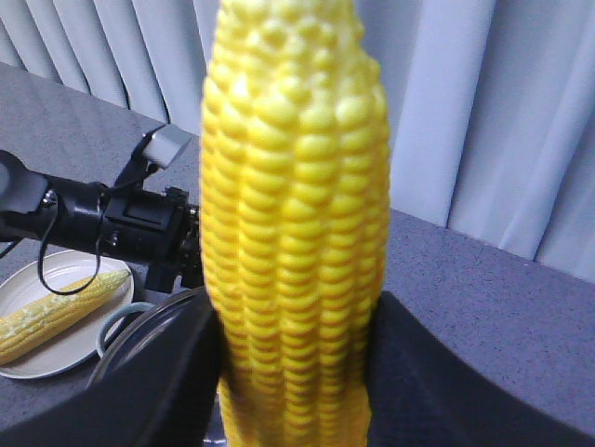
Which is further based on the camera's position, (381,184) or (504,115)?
(504,115)

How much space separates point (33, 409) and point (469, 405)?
1.912ft

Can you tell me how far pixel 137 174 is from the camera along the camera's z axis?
39.2 cm

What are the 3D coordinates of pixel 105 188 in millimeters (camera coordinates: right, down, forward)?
(-164, -17, 395)

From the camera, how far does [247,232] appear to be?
0.09 m

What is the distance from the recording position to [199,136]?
90.6 centimetres

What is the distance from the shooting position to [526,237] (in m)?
0.61

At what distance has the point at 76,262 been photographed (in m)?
0.66

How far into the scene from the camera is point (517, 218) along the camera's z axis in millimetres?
601

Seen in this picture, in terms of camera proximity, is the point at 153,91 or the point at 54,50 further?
the point at 54,50

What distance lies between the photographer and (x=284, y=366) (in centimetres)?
8.1

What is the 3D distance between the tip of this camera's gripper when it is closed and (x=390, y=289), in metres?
0.51

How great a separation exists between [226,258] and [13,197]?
0.35 meters

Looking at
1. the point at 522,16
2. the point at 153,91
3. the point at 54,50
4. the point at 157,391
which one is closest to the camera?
the point at 157,391

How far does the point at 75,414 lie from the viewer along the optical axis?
6.8cm

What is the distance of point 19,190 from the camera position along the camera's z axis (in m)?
0.37

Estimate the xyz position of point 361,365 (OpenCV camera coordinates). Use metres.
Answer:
(0.011, 0.028, 0.082)

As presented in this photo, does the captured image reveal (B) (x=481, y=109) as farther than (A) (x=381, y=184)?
Yes

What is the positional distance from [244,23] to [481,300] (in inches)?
23.13

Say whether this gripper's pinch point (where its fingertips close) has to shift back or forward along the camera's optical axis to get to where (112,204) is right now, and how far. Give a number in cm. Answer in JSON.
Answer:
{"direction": "forward", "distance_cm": 26.5}

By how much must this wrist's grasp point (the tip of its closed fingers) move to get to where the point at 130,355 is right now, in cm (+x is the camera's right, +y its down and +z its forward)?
(-14.9, 10.1, 29.3)

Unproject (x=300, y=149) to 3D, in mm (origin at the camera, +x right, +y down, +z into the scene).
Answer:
(1, -10, 78)

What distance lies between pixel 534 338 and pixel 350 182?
0.56 m

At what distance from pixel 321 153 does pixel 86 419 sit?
5.4 cm

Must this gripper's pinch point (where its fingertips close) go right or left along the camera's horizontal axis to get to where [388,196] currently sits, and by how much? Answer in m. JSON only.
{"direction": "right", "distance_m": 0.019}

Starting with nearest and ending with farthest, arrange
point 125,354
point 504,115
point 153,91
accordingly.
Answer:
point 125,354 < point 504,115 < point 153,91

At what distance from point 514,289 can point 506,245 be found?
6.8 cm
